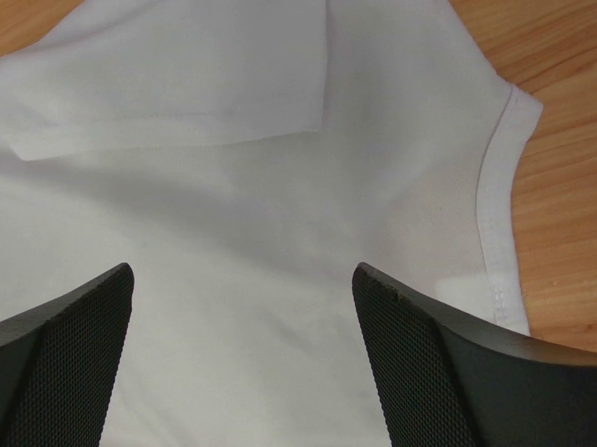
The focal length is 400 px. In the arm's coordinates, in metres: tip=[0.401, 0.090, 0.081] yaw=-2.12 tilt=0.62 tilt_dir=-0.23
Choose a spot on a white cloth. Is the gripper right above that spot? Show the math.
White cloth: at (244, 221)
Spot straight below the gripper: (273, 220)
Gap right in the image ≈ -0.016 m
Gap up in the image ≈ -0.001 m
Image right, in the arm's axes = (cos(yaw), sin(yaw)) = (cos(-2.12), sin(-2.12)) = (-0.522, -0.853)
Image up, in the arm's axes = (-sin(yaw), cos(yaw)) = (0.853, -0.522)
Move = gap right * image right + gap up * image up = -0.016 * (-0.522, -0.853) + (-0.001) * (0.853, -0.522) = (0.007, 0.014) m
Target = tip + move = (0.401, 0.090) + (0.007, 0.014) = (0.408, 0.104) m
Distance to move = sqrt(0.007^2 + 0.014^2) = 0.016 m
Lined up (within 0.02 m)? 0.016 < 0.02, so yes
